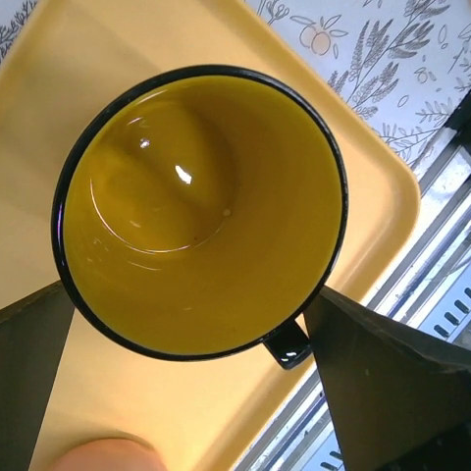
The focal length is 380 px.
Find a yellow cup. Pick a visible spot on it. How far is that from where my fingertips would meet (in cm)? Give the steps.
Where the fingertips would meet: pixel (187, 288), depth ≈ 14.9 cm
Yellow cup: pixel (199, 208), depth ≈ 18.2 cm
Forward = object depth - fingertip depth = 18.2 - 14.9 = 3.3 cm
Right of the fingertips ≈ 0.5 cm
Down from the fingertips ≈ -3.4 cm
Total distance = sqrt(forward^2 + right^2 + down^2) = sqrt(3.3^2 + 0.5^2 + (-3.4)^2) = 4.8 cm
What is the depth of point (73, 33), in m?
0.158
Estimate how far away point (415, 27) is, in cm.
20.1
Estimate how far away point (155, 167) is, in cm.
17.2
